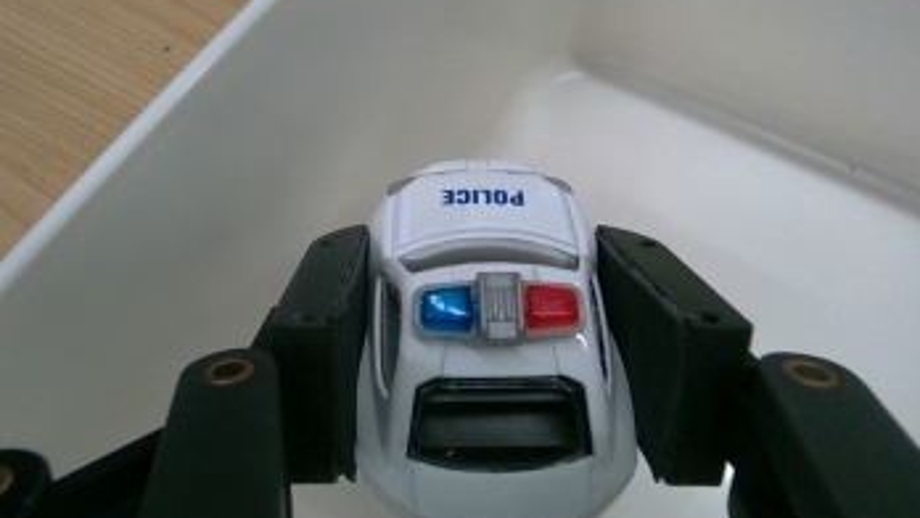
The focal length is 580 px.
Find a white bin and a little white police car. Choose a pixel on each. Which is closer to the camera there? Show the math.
White bin: at (720, 72), depth ≈ 16.6 cm
Little white police car: at (498, 437), depth ≈ 7.5 cm
Compare the depths: 7.5 < 16.6
Closer: little white police car
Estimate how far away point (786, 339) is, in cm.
14.8
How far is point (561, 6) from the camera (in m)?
0.165
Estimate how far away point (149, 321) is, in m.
0.094
